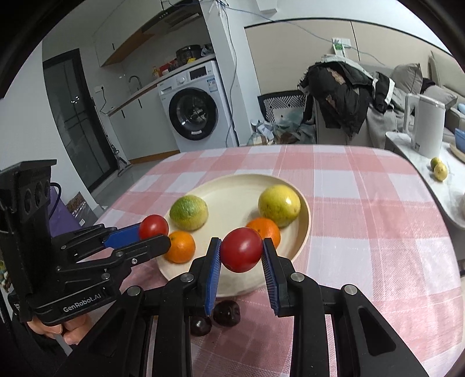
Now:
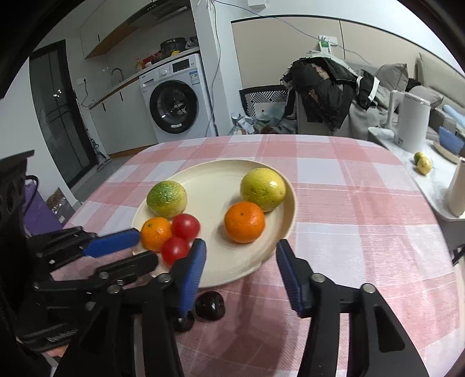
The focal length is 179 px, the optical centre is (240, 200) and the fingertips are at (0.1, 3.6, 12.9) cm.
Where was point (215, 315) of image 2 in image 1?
[231, 321]
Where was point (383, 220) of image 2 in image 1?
[394, 234]
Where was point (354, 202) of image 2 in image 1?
[367, 215]
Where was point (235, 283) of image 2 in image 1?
[251, 293]
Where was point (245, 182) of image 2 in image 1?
[262, 199]
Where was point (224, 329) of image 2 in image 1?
[239, 334]
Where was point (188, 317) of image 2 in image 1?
[206, 321]
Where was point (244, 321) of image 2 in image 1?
[257, 327]
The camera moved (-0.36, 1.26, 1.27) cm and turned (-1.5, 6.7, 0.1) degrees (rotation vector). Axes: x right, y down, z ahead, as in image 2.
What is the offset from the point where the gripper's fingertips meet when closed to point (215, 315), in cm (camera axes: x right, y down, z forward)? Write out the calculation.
Same point in image 1: (231, 321)
Lens distortion: too large to triangulate
Depth ≈ 11.4 cm
Right of the camera ≈ -1.9 cm
Down from the camera ≈ 8.7 cm
From the fingertips = (right, down, depth) - fingertips = (-1.9, 8.7, 11.4) - (0.1, 3.6, 12.9) = (-2.0, 5.1, -1.5) cm
Between the fingers? no
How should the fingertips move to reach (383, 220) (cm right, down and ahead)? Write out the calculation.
Same point in image 1: (394, 234)
Lens distortion: too large to triangulate
Depth ≈ 16.2 cm
Right of the camera ≈ 17.1 cm
Down from the camera ≈ 2.4 cm
From the fingertips = (right, down, depth) - fingertips = (17.1, 2.4, 16.2) - (0.1, 3.6, 12.9) = (17.0, -1.2, 3.3) cm
Between the fingers? no
